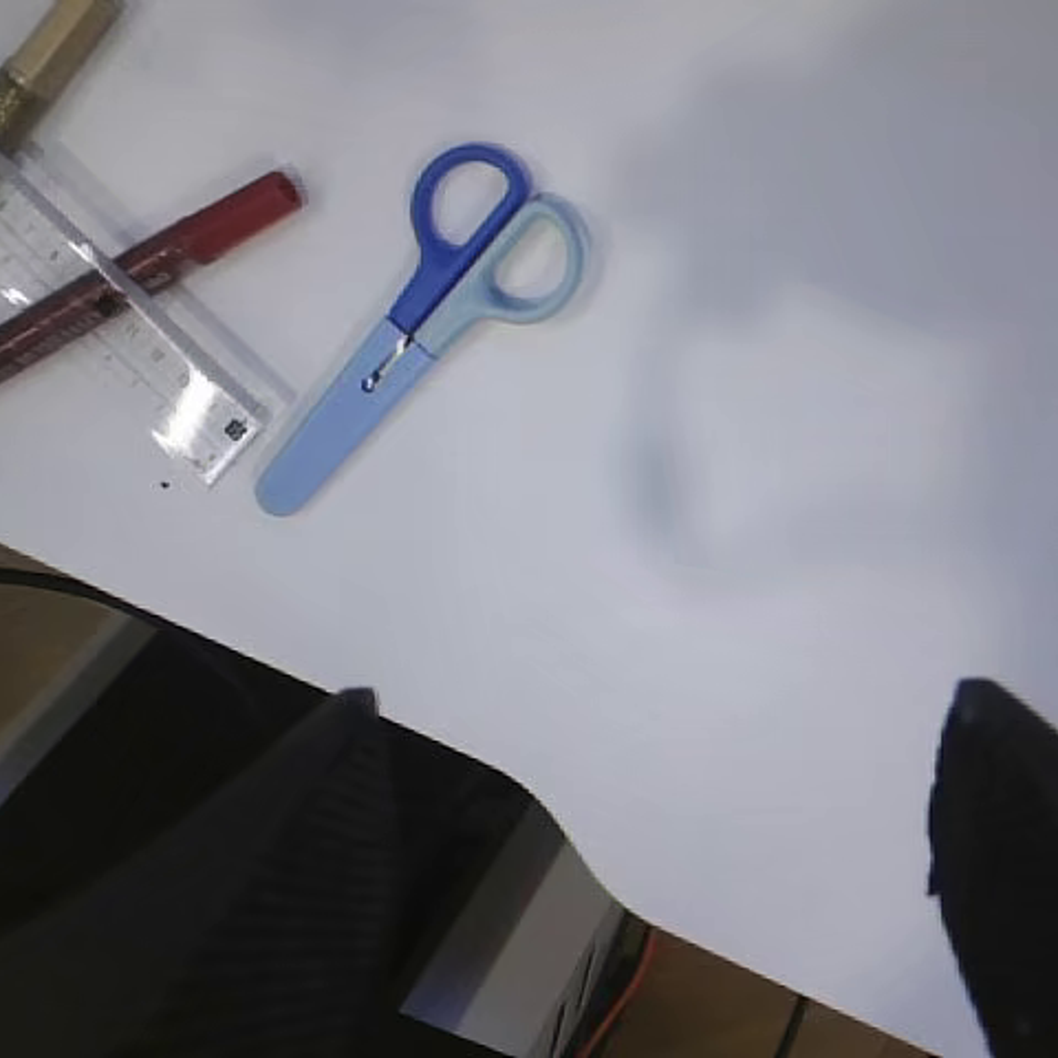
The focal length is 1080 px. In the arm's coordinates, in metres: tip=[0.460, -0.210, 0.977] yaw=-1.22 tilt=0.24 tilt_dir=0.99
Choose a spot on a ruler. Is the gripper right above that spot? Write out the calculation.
Ruler: pixel (23, 247)
Spot straight below the gripper: (736, 424)
Gap right in the picture ≈ -0.208 m
Gap up in the picture ≈ 0.045 m
Picture right, in the arm's axes = (cos(yaw), sin(yaw)) = (cos(-1.22), sin(-1.22)) = (0.344, -0.939)
Picture up, in the arm's axes = (-sin(yaw), cos(yaw)) = (0.939, 0.344)
Move = gap right · picture right + gap up · picture up = -0.208 · (0.344, -0.939) + 0.045 · (0.939, 0.344) = (-0.029, 0.211) m
Goal = tip + move = (0.460, -0.210) + (-0.029, 0.211) = (0.431, 0.001) m
Length of the move = √((-0.029)² + 0.211²) = 0.213 m
Lined up (within 0.02 m)? 0.213 ≥ 0.02, so no
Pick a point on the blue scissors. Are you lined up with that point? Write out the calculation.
Blue scissors: pixel (452, 292)
Spot straight below the gripper: (736, 424)
Gap right in the picture ≈ -0.079 m
Gap up in the picture ≈ 0.035 m
Picture right, in the arm's axes = (cos(yaw), sin(yaw)) = (cos(-1.22), sin(-1.22)) = (0.344, -0.939)
Picture up, in the arm's axes = (-sin(yaw), cos(yaw)) = (0.939, 0.344)
Move = gap right · picture right + gap up · picture up = -0.079 · (0.344, -0.939) + 0.035 · (0.939, 0.344) = (0.006, 0.086) m
Goal = tip + move = (0.460, -0.210) + (0.006, 0.086) = (0.466, -0.124) m
Length of the move = √(0.006² + 0.086²) = 0.086 m
Lined up (within 0.02 m)? 0.086 ≥ 0.02, so no
